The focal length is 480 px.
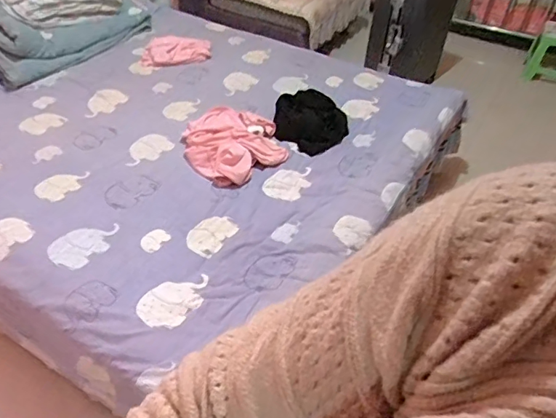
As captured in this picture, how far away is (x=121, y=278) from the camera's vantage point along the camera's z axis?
4.228 feet

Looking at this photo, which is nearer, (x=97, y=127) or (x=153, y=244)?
(x=153, y=244)

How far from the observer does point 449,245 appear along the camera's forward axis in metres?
0.20

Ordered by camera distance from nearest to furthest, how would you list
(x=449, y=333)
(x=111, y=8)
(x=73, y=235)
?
(x=449, y=333), (x=73, y=235), (x=111, y=8)

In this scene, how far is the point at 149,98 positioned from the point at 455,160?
5.003 ft

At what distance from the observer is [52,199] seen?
153.7 centimetres

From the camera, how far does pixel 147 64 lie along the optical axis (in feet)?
7.41

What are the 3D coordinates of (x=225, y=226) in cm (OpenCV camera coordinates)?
(-15.8, 5.4, 144.1)

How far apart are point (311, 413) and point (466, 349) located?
0.10m

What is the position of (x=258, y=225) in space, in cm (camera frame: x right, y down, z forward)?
(-6.0, 5.0, 146.9)

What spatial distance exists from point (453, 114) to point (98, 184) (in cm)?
153.0

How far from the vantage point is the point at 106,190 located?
156.5 cm

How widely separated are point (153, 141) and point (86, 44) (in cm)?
87.9

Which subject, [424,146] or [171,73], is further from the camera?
[171,73]

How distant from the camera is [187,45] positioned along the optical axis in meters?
2.26

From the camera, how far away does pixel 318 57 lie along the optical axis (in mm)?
2363

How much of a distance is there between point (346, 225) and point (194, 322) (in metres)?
0.55

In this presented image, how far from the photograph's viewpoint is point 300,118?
6.135ft

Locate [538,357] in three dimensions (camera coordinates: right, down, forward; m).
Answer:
(0.096, 0.055, 0.179)

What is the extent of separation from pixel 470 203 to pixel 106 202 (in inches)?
56.87

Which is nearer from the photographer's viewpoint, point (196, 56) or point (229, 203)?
point (229, 203)

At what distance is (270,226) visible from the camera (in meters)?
1.47

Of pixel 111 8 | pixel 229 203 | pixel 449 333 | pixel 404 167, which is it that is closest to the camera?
pixel 449 333
